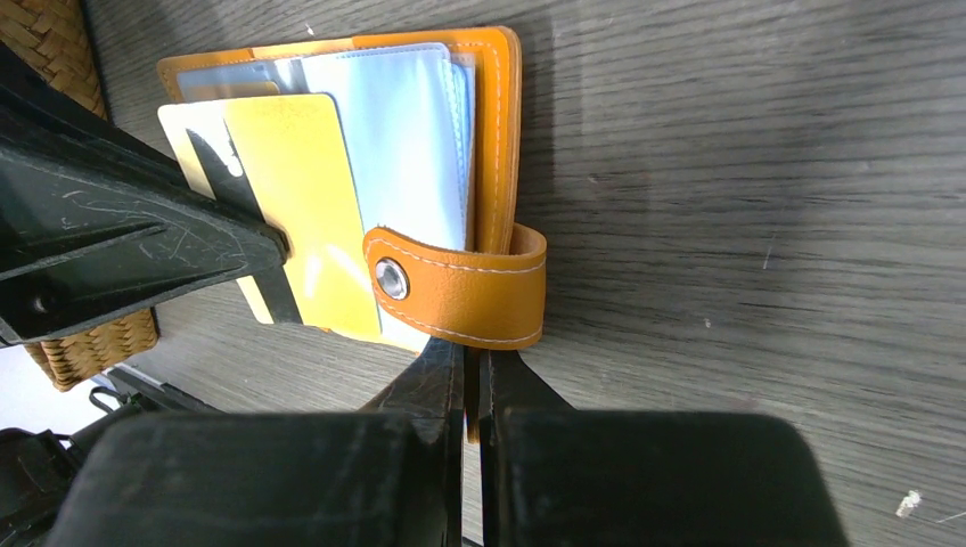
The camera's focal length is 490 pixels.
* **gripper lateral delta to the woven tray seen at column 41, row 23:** Left 17.5 cm.
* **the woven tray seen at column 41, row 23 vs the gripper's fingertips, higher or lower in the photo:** Higher.
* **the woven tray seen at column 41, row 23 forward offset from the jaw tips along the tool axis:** 11.9 cm.
